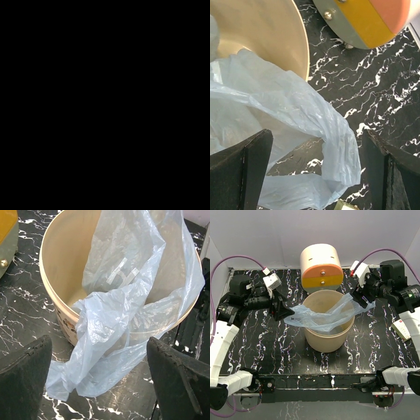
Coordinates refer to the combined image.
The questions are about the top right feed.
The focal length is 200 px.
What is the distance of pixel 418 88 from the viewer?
57.2cm

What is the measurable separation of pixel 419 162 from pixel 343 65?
1.460 ft

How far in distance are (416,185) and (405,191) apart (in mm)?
10

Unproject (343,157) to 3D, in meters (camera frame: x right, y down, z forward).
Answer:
(0.025, 0.045, 0.172)

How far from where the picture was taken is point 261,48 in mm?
395

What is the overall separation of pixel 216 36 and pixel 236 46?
11.2cm

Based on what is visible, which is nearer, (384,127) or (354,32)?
(354,32)

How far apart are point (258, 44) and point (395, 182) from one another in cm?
37.9

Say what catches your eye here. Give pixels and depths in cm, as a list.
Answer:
- bag (268,103): 17.1 cm

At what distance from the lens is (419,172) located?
0.066 meters

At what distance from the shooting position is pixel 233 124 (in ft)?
0.692

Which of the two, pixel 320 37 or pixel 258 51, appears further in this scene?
pixel 320 37

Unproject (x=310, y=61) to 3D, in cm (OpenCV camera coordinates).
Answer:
(-0.9, -10.3, 48.6)

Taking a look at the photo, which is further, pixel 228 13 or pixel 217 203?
pixel 228 13

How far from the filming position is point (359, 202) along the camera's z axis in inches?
19.89

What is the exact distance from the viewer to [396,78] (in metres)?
0.551

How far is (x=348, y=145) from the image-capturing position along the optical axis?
0.173 metres

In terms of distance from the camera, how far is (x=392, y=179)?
0.269 feet
